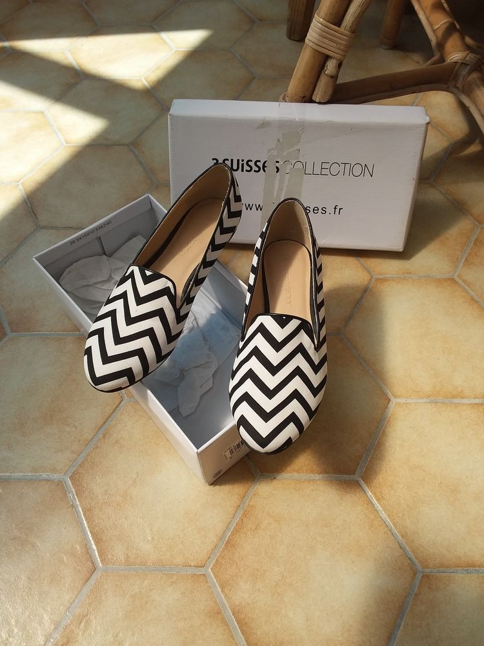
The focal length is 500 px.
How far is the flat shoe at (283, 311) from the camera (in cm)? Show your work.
Edge pixels: (304, 205), (259, 453)
Physical span across the view ≈ 24.8 cm
Apparent span = sqrt((304 - 259)^2 + (453 - 205)^2) = 252 px
Depth = focal length * physical span / apparent span = 500 * 24.8 / 252 = 49.2 cm
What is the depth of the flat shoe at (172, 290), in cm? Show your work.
Edge pixels: (232, 172), (96, 388)
Physical span across the view ≈ 26.5 cm
Apparent span = sqrt((232 - 96)^2 + (388 - 172)^2) = 255 px
Depth = focal length * physical span / apparent span = 500 * 26.5 / 255 = 52.0 cm
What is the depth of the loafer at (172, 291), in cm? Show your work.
Edge pixels: (233, 176), (97, 390)
Physical span across the view ≈ 26.3 cm
Apparent span = sqrt((233 - 97)^2 + (390 - 176)^2) = 254 px
Depth = focal length * physical span / apparent span = 500 * 26.3 / 254 = 51.8 cm
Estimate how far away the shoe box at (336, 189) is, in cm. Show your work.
Edge pixels: (170, 172), (418, 178)
Physical span across the view ≈ 32.8 cm
Apparent span = sqrt((418 - 170)^2 + (178 - 172)^2) = 248 px
Depth = focal length * physical span / apparent span = 500 * 32.8 / 248 = 66.1 cm
